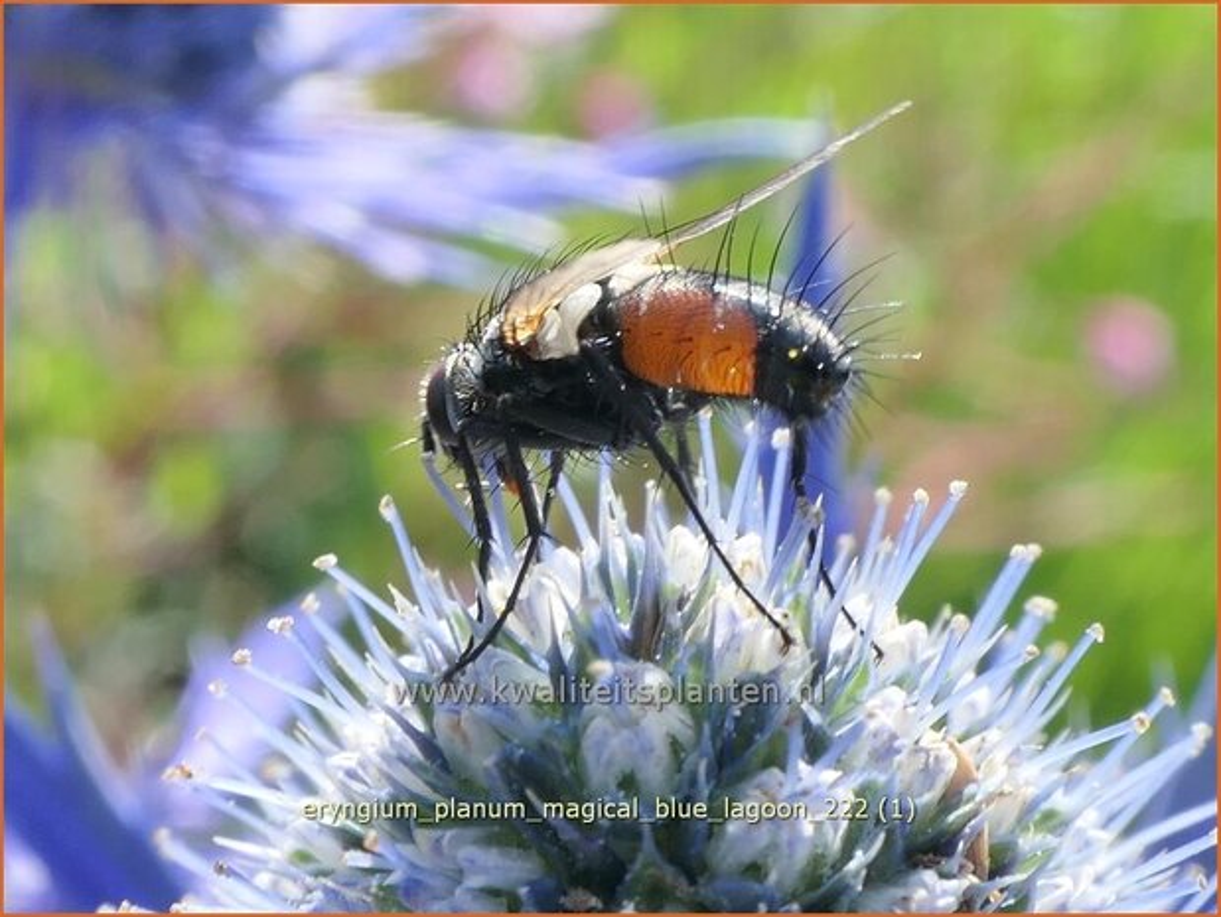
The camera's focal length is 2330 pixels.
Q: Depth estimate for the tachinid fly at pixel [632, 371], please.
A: 4.7 centimeters, roughly.
